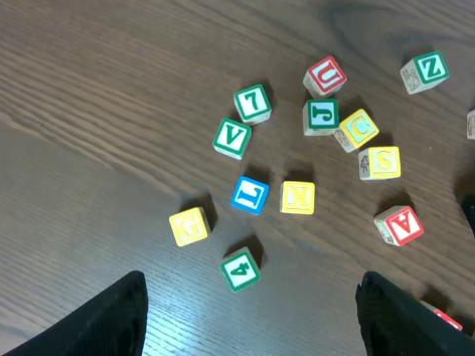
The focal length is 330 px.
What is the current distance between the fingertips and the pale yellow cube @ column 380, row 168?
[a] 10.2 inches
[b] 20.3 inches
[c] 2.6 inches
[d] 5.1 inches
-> [a] 10.2 inches
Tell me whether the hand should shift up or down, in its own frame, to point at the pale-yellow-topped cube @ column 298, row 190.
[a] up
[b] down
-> [b] down
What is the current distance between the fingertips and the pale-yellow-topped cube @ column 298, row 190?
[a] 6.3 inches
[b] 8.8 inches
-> [b] 8.8 inches
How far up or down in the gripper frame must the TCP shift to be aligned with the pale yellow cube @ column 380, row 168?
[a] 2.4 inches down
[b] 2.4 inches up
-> [a] 2.4 inches down
